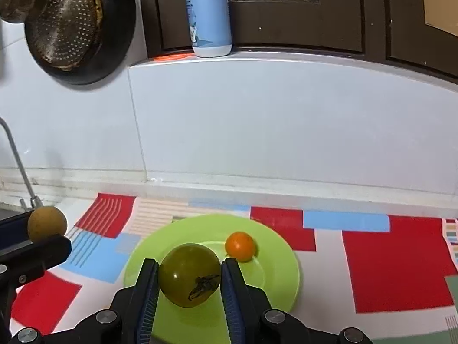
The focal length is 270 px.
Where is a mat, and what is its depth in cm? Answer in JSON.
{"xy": [398, 273], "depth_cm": 27.7}
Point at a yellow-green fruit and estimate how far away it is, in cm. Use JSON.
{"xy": [189, 280], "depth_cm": 10.8}
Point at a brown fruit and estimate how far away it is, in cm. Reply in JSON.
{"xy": [47, 222], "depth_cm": 14.7}
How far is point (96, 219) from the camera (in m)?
0.452
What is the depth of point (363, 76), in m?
0.281
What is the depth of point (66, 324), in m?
0.279
